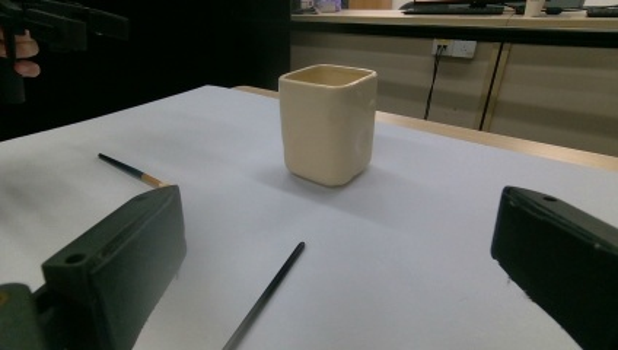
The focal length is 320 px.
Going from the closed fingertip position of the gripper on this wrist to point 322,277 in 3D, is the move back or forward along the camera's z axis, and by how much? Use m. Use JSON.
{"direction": "forward", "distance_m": 0.123}

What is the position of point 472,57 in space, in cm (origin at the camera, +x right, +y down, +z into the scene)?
(69.0, -48.8, 132.0)

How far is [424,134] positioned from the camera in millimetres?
456

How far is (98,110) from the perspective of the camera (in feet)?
3.134

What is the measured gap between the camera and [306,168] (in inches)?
13.39

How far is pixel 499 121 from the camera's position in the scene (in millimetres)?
1371

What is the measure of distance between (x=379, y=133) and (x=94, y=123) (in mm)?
480

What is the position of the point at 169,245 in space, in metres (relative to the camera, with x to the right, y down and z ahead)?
(-0.034, 0.017, 0.077)

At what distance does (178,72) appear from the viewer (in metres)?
1.133

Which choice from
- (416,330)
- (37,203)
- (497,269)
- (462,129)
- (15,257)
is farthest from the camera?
(462,129)

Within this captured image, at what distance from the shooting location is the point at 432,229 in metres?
0.278

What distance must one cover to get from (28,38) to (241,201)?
10.49 inches

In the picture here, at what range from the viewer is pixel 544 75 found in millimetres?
1214

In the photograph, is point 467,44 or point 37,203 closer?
point 37,203

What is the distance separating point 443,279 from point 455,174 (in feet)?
0.538

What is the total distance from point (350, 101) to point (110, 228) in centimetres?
25.5

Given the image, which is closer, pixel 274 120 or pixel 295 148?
pixel 295 148

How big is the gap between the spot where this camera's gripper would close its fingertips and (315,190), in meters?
0.227

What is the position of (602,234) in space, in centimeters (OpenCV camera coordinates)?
(5.7, 1.2, 6.1)

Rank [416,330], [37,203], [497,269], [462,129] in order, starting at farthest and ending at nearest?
[462,129] > [37,203] > [497,269] > [416,330]

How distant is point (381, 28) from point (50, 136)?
103.2 centimetres

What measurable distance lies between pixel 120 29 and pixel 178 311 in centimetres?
31.6

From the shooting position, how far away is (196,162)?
0.402 metres

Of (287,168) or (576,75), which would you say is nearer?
(287,168)

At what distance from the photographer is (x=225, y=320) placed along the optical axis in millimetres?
207

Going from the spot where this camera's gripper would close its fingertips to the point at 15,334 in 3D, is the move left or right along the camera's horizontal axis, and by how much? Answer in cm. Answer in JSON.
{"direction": "left", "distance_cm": 5.0}

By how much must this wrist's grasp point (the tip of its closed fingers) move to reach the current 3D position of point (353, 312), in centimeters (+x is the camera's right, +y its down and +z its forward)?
(2.1, 8.5, 9.7)
